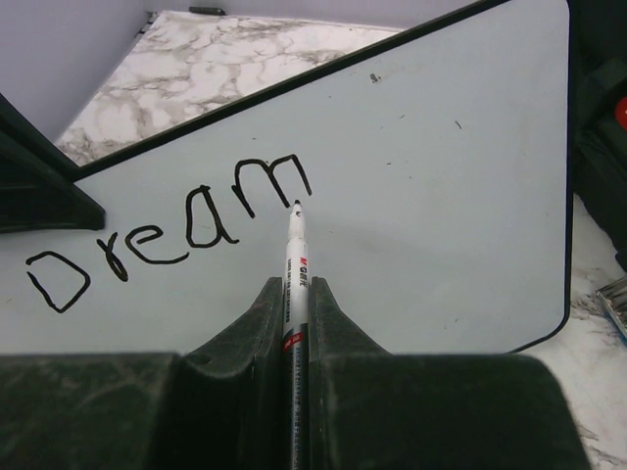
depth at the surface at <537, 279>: 29.6 centimeters.
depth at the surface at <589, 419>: 34.2 centimeters.
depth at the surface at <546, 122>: 23.8 centimeters.
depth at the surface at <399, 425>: 3.3 centimeters.
